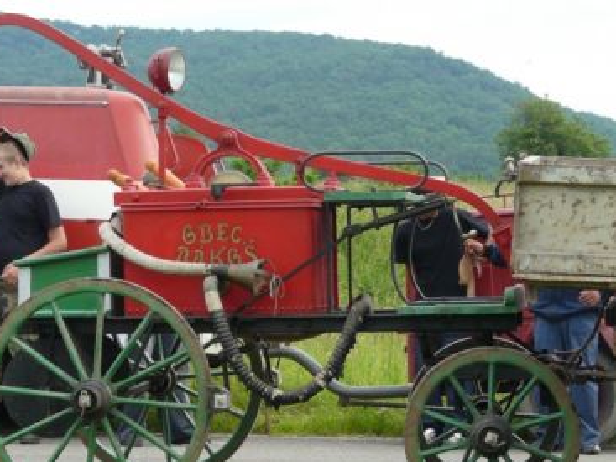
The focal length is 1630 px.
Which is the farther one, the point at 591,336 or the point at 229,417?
the point at 229,417

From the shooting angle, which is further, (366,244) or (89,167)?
(366,244)

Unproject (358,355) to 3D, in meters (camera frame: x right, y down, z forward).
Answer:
(0.42, 1.05, 13.75)

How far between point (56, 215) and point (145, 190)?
2.64m

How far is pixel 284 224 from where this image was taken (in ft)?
24.6

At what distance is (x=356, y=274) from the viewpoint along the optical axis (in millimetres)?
18766

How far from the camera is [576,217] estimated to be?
22.3ft

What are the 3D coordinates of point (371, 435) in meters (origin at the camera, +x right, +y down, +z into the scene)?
(0.44, 1.42, 11.31)

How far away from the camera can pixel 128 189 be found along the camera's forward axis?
7919 mm

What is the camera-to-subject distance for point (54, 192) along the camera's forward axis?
36.0 feet

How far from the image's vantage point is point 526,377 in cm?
733

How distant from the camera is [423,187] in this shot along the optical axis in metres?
8.44

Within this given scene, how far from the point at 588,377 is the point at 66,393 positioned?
2.37 meters

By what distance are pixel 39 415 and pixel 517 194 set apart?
98.1 inches

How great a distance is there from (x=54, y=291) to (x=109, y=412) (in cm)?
61

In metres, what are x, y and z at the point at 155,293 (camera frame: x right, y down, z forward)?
(-0.72, 0.29, 7.60)

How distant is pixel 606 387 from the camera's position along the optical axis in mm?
10772

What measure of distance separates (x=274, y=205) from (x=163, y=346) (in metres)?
1.05

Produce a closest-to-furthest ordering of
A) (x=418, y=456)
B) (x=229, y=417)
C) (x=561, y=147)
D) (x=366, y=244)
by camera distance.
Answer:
(x=418, y=456)
(x=229, y=417)
(x=366, y=244)
(x=561, y=147)

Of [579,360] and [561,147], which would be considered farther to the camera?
[561,147]

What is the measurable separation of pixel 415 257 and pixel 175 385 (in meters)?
3.26

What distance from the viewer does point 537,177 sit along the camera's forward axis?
6806 millimetres

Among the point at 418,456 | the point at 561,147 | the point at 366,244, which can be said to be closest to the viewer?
the point at 418,456
